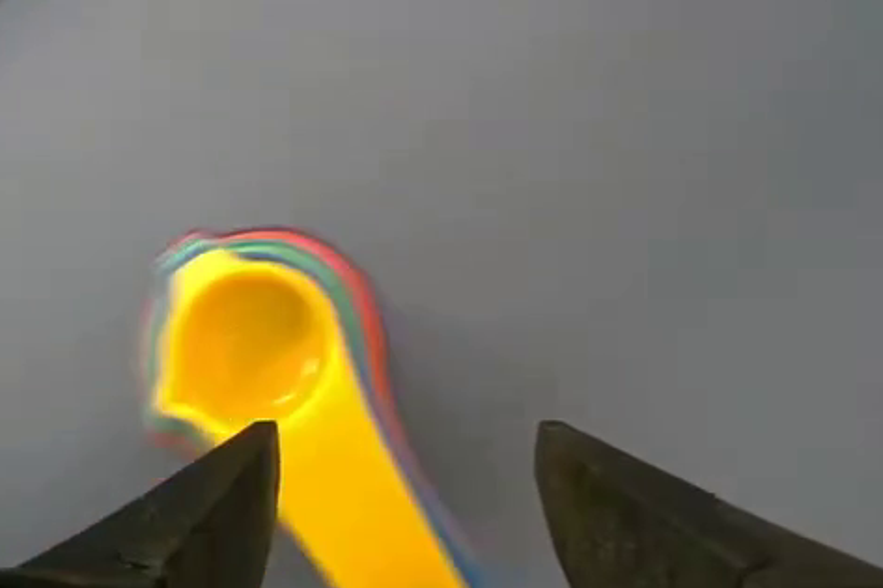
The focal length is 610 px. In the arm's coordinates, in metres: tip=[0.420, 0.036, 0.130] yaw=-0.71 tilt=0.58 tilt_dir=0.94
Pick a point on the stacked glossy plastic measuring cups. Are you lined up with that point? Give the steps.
Stacked glossy plastic measuring cups: pixel (284, 404)
Where the gripper would land: (404, 465)
Offset right in the image ≈ -0.035 m
Offset up in the image ≈ 0.018 m
Image right, in the arm's axes = (cos(yaw), sin(yaw)) = (cos(-0.71), sin(-0.71)) = (0.758, -0.652)
Image up, in the arm's axes = (-sin(yaw), cos(yaw)) = (0.652, 0.758)
Move = offset right × image right + offset up × image up = -0.035 × (0.758, -0.652) + 0.018 × (0.652, 0.758) = (-0.015, 0.036) m
Target = tip + move = (0.420, 0.036) + (-0.015, 0.036) = (0.405, 0.072) m
Distance to move = √((-0.015)² + 0.036²) = 0.039 m
Lined up (within 0.02 m)? 0.039 ≥ 0.02, so no
